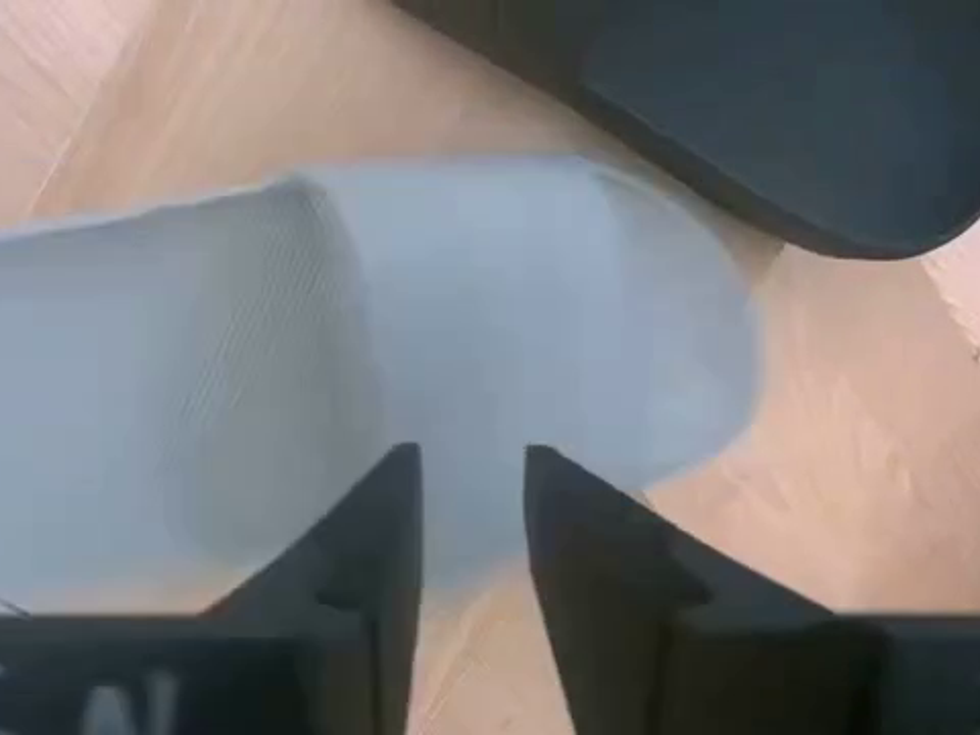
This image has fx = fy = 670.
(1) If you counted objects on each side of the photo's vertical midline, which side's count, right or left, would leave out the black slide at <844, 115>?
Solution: left
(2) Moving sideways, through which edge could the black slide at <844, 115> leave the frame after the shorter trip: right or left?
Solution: right
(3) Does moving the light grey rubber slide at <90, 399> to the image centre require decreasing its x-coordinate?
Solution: no
